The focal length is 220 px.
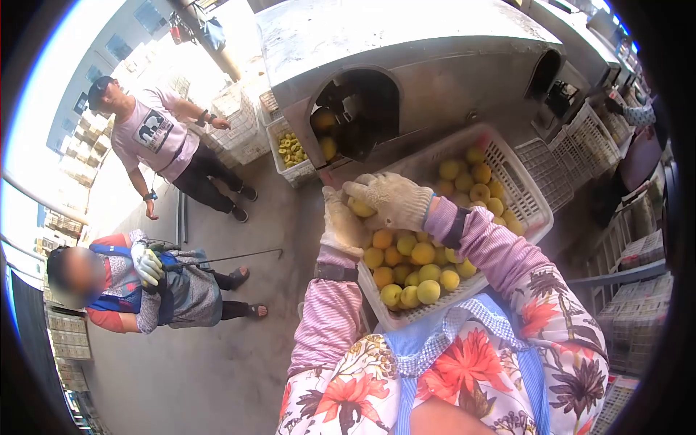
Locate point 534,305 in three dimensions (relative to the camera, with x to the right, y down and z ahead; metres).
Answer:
(0.227, 0.101, 0.171)

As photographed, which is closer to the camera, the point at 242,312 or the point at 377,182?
the point at 377,182

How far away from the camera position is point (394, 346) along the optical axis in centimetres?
24.7

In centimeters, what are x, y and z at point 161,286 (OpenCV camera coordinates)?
(-74.5, 27.9, 67.4)

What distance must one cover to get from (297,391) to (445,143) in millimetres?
616

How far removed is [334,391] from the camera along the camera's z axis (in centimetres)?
19.6

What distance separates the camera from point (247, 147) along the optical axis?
1788 millimetres

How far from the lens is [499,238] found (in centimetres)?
26.5

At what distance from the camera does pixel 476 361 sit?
0.159m

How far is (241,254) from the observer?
165.9 cm

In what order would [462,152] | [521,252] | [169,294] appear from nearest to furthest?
[521,252] < [462,152] < [169,294]

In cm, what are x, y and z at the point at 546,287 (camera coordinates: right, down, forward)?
(25.2, 8.3, 17.4)

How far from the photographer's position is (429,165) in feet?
1.819

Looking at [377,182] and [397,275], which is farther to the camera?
[397,275]

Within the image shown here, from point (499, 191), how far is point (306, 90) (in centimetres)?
57.5

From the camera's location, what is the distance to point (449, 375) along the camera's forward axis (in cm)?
16.2

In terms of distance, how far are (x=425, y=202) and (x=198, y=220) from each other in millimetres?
2160

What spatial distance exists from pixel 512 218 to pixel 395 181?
17.99 inches

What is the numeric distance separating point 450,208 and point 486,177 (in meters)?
0.344

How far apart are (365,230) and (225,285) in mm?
1541

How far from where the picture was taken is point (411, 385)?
0.560 ft

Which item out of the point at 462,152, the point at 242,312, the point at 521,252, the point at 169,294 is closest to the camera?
the point at 521,252
